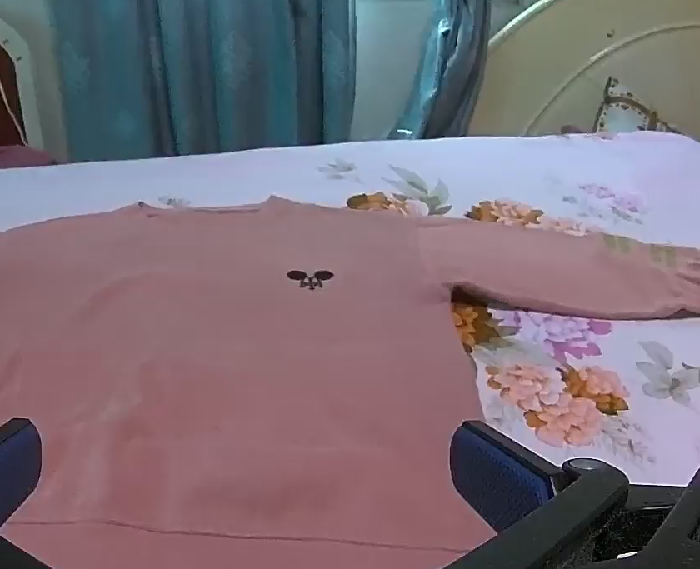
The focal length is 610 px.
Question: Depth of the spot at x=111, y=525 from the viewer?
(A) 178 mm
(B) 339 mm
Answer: (B)

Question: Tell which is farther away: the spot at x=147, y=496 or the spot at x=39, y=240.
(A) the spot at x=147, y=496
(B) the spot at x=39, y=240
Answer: (B)

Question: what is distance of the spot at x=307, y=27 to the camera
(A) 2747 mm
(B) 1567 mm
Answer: (B)

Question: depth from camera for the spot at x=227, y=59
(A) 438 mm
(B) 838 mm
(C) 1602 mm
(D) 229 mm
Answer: (C)

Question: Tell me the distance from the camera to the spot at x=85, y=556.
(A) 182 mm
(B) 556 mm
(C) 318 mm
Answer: (C)

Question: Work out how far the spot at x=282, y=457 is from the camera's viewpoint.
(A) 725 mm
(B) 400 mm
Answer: (B)

